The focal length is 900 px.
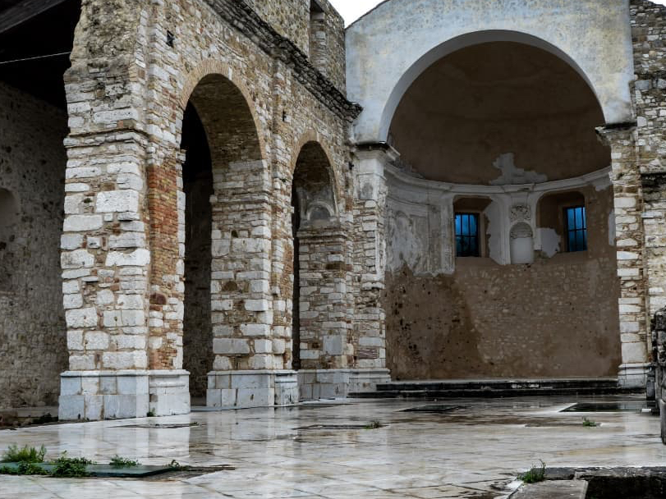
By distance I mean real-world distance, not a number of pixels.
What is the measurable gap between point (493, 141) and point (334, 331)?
8365mm

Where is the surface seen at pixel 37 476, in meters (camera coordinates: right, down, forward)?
(-1.62, 1.25, 5.08)

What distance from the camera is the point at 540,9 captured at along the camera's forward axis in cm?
1752

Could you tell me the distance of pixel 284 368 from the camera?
1460 cm

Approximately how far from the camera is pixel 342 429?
28.4 feet

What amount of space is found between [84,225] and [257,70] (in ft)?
15.1

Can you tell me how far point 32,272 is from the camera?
50.8ft

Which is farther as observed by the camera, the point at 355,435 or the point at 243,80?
the point at 243,80

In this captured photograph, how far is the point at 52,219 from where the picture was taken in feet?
53.0

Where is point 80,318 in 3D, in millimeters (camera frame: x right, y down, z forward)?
(-2981, 812, 10912)

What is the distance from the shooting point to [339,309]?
17463mm

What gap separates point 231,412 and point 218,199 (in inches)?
136

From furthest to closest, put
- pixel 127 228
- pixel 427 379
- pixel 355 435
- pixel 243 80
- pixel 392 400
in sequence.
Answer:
pixel 427 379 → pixel 392 400 → pixel 243 80 → pixel 127 228 → pixel 355 435

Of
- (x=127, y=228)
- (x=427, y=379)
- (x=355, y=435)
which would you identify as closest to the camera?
(x=355, y=435)

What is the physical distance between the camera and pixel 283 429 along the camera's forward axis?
8.75 m

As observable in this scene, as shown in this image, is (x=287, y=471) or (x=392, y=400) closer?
(x=287, y=471)

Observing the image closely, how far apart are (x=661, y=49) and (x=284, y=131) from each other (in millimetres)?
7356

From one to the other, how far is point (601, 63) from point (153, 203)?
9928mm

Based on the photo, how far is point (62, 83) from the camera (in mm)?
15609

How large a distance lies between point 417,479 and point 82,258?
24.2 ft

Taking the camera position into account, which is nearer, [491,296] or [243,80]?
[243,80]

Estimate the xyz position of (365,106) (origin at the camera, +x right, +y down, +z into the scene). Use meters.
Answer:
(0.67, -2.99, 18.63)

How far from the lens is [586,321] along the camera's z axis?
21.5 metres
